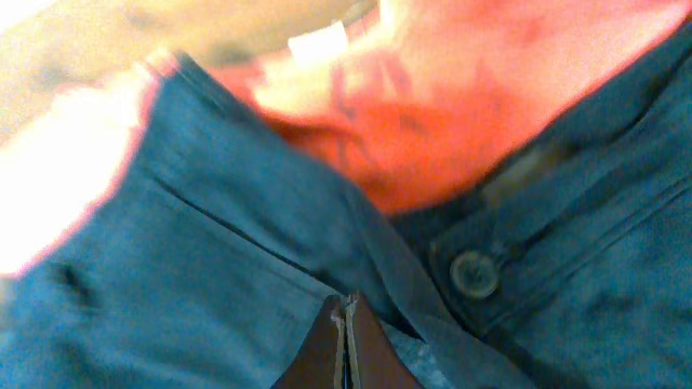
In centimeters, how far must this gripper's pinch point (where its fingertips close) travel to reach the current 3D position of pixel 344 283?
4.0

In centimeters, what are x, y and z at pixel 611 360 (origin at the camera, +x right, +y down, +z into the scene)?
(9.1, 5.7, 11.7)

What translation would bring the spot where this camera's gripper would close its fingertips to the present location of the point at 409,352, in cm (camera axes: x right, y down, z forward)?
(2.3, 2.0, 2.5)

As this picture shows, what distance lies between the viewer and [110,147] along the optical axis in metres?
0.204

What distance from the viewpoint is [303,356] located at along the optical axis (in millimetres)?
62

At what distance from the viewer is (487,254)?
0.133m

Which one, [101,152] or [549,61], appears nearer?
[549,61]

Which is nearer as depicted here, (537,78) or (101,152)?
(537,78)

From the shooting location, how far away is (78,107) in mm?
226

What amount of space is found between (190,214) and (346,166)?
73 mm

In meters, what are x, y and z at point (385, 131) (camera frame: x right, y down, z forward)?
(0.019, -0.027, 0.157)

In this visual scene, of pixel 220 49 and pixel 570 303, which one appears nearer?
pixel 570 303

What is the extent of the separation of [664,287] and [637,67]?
3.40 inches

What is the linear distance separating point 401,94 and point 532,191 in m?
0.067

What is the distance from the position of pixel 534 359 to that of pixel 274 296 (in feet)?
0.321

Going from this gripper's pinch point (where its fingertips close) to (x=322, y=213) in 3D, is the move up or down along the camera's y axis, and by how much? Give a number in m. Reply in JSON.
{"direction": "up", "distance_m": 0.027}

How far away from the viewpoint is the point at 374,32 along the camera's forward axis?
0.174 metres

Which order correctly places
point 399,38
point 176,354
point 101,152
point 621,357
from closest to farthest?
1. point 621,357
2. point 176,354
3. point 399,38
4. point 101,152

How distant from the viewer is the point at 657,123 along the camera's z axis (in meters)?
0.130

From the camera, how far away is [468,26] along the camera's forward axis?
0.517 ft

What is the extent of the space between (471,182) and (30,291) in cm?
21.8

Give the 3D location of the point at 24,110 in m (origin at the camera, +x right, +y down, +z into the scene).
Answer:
(-0.220, -0.057, 0.240)

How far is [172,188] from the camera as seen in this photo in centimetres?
16.4

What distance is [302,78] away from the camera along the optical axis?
16.8cm

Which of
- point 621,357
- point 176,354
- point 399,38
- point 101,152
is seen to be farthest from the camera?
point 101,152

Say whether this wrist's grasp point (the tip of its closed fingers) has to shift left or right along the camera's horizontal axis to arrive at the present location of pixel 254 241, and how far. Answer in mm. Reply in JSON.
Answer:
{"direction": "left", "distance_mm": 38}

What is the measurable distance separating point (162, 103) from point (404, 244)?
5.35 inches
